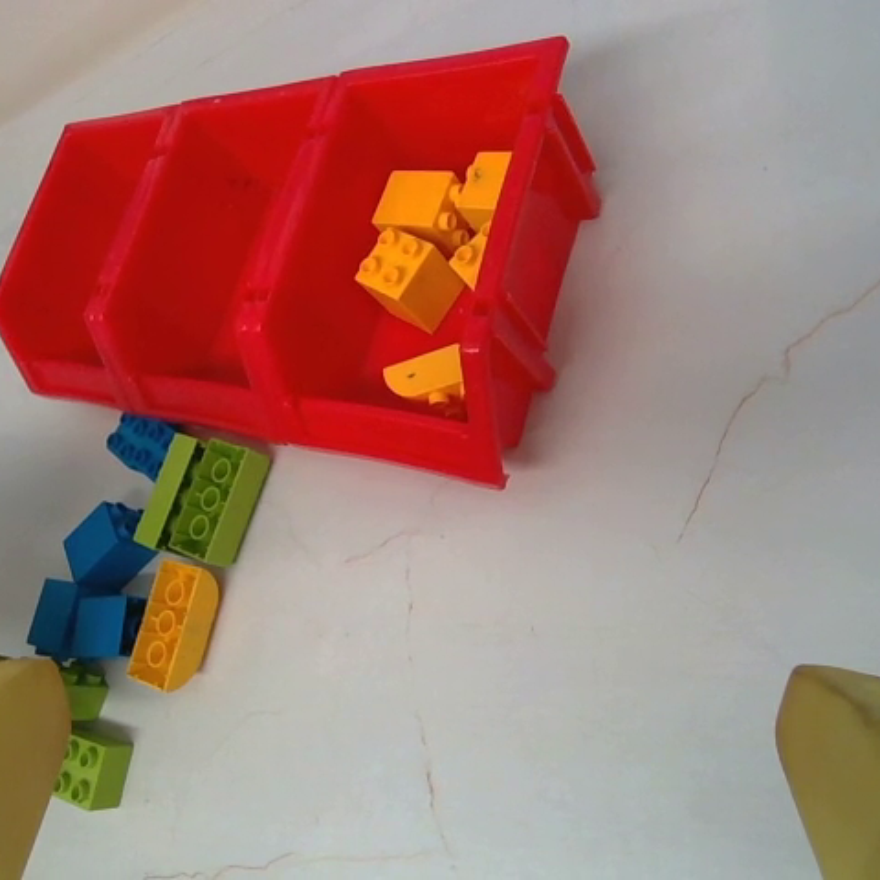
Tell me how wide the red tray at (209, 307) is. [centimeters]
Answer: Approx. 18.0 cm.
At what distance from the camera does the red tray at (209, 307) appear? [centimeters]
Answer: Approx. 44.6 cm.
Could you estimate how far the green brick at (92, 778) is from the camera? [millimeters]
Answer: Approx. 369 mm.
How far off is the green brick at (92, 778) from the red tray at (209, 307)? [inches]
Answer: Approx. 10.7 in.
